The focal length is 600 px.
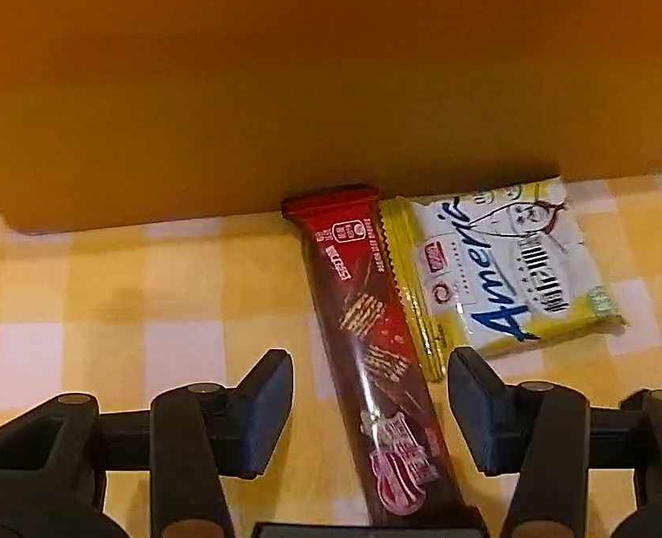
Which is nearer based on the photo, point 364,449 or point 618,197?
point 364,449

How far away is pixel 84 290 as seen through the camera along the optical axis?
0.654 feet

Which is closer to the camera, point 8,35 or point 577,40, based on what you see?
point 8,35

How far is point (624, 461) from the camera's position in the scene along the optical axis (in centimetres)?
9.5

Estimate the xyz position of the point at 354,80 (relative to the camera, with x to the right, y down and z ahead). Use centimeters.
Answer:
(0.6, -5.3, 16.2)

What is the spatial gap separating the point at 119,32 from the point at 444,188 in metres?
0.138

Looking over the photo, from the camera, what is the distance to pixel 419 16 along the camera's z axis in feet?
0.468

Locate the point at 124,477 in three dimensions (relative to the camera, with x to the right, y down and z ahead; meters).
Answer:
(-0.066, 0.067, 0.175)

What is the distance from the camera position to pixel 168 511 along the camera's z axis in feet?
0.226

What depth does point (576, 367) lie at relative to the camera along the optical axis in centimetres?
20.4

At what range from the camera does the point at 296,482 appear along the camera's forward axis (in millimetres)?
180

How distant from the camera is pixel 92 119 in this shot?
0.157 metres

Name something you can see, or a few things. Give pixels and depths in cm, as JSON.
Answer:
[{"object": "tall orange cardboard box", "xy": [304, 71], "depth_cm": 15.5}, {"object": "flat yellow-and-white biscuit packet", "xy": [507, 269], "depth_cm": 20.5}, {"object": "long red-brown foil-wrapped wafer bar", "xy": [375, 367], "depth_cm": 18.4}]

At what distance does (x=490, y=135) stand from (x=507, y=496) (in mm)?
123

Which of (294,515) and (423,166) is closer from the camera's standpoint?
(294,515)

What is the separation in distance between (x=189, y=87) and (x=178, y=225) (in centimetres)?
7.2

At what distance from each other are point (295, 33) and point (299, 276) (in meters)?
0.092

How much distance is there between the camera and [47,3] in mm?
117
